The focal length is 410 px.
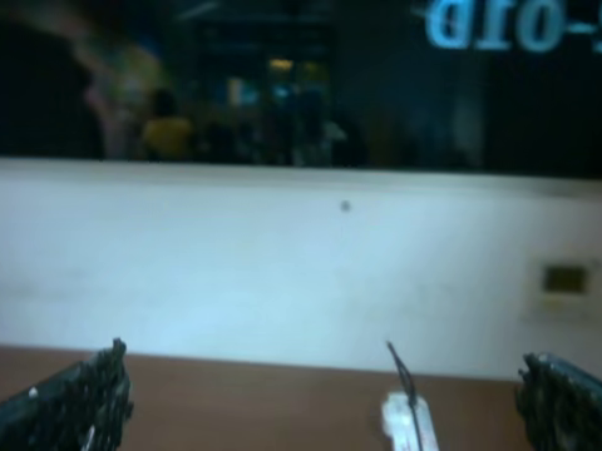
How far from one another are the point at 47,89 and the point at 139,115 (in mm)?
174

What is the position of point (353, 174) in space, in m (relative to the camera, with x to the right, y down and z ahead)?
(0.094, -0.091, 0.724)

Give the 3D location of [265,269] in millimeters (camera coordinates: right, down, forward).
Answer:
(-67, 85, 788)

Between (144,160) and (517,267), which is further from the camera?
(144,160)

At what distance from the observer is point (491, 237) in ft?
2.33

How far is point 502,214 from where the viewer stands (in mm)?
699

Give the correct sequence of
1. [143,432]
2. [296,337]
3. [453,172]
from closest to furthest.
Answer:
[143,432] → [453,172] → [296,337]

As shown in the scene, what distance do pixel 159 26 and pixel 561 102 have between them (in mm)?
683

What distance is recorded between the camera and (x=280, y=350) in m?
0.82

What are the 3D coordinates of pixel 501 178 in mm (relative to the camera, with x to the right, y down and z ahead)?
(349, -82, 687)

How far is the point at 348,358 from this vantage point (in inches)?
31.80

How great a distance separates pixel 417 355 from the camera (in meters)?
0.78

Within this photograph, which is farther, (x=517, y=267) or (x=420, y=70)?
(x=517, y=267)

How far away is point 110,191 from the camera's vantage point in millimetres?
791

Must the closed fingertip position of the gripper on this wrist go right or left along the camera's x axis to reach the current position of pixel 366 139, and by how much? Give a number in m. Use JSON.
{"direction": "right", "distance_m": 0.109}

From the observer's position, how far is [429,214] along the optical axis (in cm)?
72.0

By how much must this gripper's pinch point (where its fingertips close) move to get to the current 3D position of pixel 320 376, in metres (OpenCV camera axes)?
(0.032, 0.251, 0.674)

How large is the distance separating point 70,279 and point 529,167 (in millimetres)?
898

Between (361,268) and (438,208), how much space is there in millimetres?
178

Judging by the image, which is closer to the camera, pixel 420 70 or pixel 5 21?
pixel 420 70

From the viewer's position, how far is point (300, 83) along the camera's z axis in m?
0.69

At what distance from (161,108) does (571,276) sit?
78.9 centimetres

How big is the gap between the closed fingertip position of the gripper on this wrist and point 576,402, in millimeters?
51

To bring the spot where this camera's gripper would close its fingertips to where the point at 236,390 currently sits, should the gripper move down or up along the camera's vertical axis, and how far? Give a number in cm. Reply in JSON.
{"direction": "down", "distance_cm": 25.8}

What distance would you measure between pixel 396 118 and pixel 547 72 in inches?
9.94

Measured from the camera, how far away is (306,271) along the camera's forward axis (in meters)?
0.78

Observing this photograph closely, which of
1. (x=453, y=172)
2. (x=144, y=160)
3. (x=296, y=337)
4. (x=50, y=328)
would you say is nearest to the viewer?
(x=453, y=172)
